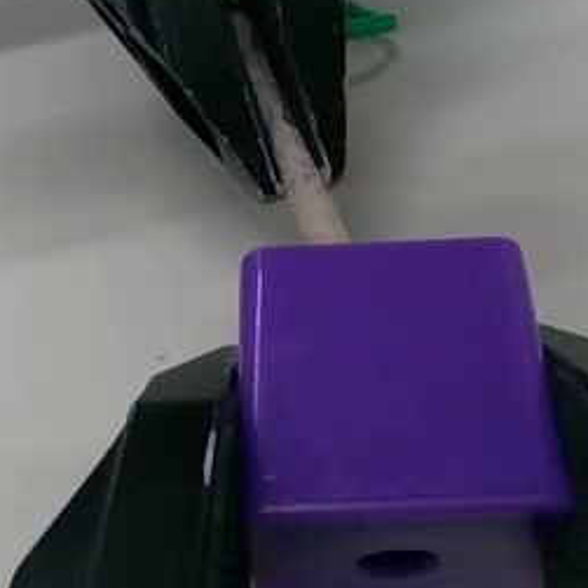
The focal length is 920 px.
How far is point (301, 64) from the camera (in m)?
0.115
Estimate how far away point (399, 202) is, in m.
0.130
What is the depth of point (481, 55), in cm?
15.0
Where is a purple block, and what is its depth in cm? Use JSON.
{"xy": [401, 448], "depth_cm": 8.0}
